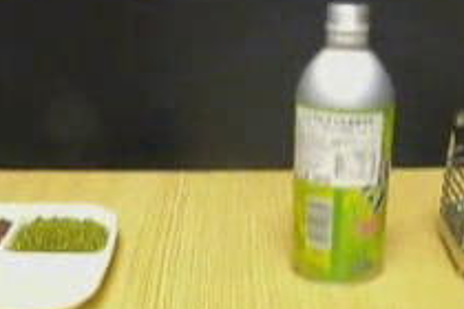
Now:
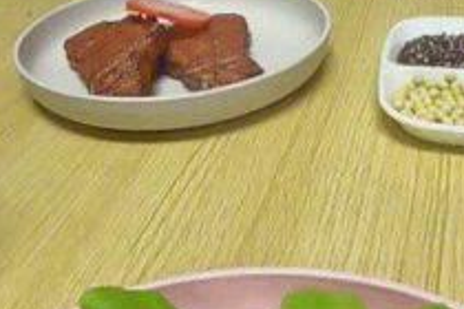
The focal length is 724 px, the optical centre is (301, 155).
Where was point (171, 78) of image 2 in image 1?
out of view
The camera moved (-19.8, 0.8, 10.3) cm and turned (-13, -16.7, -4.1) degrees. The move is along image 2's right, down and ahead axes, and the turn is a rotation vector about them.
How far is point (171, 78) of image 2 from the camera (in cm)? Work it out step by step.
Match in image 1: out of view, so can't triangulate
Estimated depth ≈ 45.2 cm
